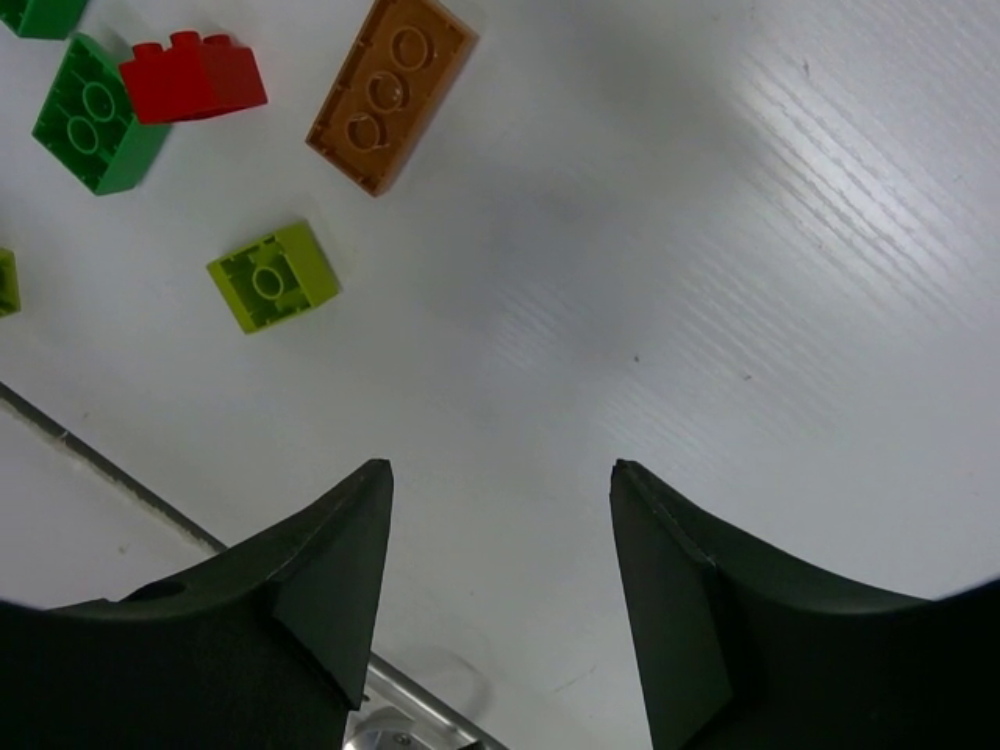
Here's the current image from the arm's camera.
<question>Sideways adjustment for the stepped red brick at pixel (199, 78), in centimetres? Digits only. Count right as positive.</question>
<answer>-10</answer>
<question>How far is the stepped red brick at pixel (199, 78) in front of your fingers, counting only the gripper's forward direction, in centimetres? Digits only.</question>
<answer>12</answer>
